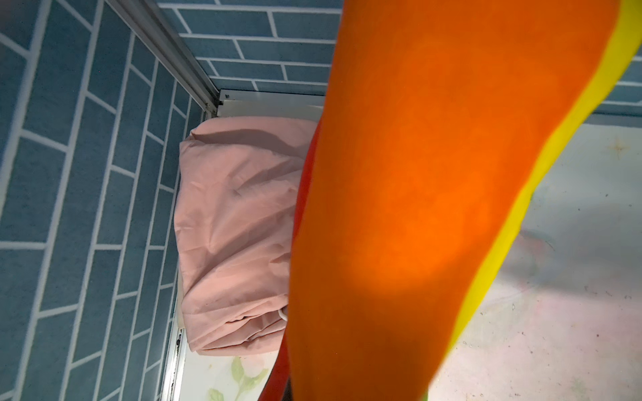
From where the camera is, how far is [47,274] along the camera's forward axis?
236 mm

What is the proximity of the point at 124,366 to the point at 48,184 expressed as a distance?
261mm

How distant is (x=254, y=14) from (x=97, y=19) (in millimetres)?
176

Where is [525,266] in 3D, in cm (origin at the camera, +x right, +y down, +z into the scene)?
(33.0, 7.3, 34.9)

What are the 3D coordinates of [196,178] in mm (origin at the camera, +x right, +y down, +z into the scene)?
(-166, -49, 319)

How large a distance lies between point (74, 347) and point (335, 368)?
36.8 centimetres

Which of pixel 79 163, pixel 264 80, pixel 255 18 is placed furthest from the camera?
pixel 264 80

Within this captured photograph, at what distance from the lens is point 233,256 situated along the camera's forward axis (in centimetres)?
29.4

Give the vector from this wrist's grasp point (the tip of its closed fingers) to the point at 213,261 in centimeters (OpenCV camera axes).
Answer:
(-14.3, 1.0, 22.8)

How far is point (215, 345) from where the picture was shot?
29.8 centimetres

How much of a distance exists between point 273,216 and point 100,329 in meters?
0.27

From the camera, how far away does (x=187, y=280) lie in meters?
0.32

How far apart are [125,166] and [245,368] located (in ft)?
1.08

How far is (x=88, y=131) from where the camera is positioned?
0.860 feet

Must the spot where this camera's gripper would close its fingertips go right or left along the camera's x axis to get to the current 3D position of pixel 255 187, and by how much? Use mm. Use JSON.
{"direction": "left", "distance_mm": 75}

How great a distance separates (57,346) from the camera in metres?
0.25

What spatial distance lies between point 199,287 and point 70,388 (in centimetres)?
17.3

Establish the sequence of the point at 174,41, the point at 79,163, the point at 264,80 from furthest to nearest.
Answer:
the point at 264,80 → the point at 174,41 → the point at 79,163

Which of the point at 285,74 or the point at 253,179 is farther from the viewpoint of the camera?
the point at 285,74

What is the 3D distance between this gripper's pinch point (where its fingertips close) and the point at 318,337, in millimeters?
26

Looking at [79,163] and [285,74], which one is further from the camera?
[285,74]

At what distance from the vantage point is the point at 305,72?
370 mm

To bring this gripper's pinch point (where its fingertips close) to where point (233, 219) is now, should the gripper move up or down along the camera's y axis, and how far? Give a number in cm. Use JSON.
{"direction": "up", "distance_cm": 4.6}

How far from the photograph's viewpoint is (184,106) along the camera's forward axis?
0.40 metres

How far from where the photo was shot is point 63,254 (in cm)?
24.9

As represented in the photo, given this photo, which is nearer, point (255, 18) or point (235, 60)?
point (255, 18)

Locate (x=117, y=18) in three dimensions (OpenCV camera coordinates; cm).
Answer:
(-23.7, -22.4, 27.3)
